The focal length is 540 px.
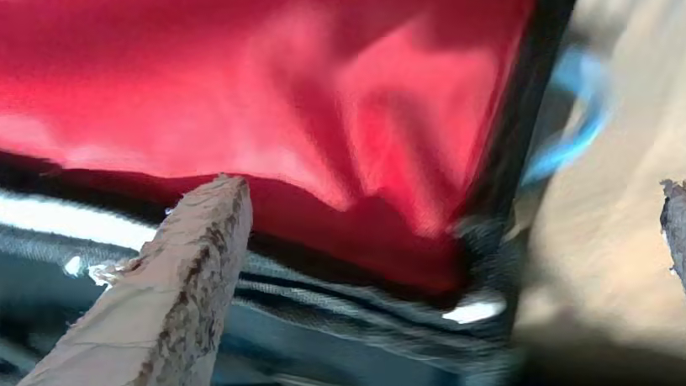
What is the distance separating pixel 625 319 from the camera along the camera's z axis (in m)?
0.400

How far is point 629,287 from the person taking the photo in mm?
373

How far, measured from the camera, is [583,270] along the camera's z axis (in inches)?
14.71

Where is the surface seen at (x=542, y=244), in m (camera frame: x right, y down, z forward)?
(0.140, 0.036, 0.363)

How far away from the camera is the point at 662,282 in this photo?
14.10 inches

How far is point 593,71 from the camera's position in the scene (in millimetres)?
258

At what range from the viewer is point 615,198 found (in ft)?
1.032

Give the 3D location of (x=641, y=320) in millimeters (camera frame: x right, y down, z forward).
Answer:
(239, 102, 396)

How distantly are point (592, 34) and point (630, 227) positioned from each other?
0.481ft

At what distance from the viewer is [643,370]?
0.428m

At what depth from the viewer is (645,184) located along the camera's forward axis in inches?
11.84

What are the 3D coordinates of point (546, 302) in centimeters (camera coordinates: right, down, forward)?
(16.4, 8.8, 41.4)

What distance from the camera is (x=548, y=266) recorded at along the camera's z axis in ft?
1.247
